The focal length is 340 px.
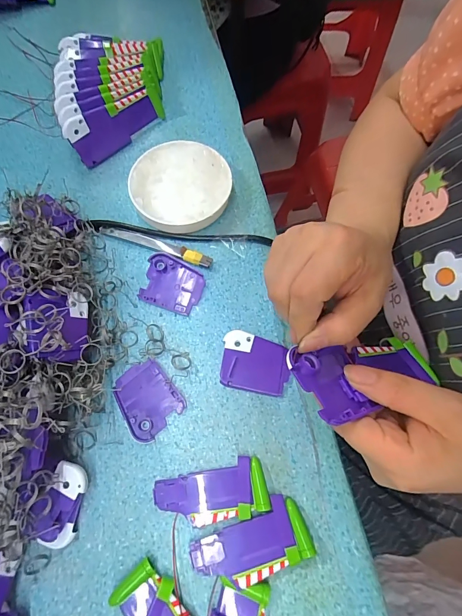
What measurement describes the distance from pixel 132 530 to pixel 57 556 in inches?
2.43

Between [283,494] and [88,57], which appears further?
[88,57]

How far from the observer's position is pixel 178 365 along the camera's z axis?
31.5cm

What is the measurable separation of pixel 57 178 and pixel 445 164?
1.227 feet

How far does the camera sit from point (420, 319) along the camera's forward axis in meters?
0.283

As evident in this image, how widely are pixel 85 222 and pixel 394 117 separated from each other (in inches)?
12.77

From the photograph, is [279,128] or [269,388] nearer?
[269,388]

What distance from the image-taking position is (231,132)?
0.401 m

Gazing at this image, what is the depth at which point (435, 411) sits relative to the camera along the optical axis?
0.700 feet

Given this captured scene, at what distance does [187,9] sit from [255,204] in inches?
13.20

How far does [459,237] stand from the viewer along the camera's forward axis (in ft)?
0.816

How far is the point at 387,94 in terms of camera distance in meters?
0.347

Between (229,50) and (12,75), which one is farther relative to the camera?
(229,50)

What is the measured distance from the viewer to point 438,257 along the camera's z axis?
26.0 centimetres

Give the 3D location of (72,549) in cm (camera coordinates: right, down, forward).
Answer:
(-13.1, 19.4, 26.4)

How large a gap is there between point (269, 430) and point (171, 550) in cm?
12.2

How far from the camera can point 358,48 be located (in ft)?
4.634

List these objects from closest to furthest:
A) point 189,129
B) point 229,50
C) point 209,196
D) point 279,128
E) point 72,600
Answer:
point 72,600 < point 209,196 < point 189,129 < point 229,50 < point 279,128

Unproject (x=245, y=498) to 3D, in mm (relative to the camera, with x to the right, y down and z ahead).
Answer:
(7, 152, 279)

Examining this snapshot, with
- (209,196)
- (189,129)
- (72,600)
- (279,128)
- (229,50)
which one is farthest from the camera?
(279,128)

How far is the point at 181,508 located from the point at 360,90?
145.8cm

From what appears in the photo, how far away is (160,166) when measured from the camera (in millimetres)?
359

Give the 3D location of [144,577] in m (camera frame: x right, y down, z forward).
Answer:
(-0.069, 0.203, 0.255)
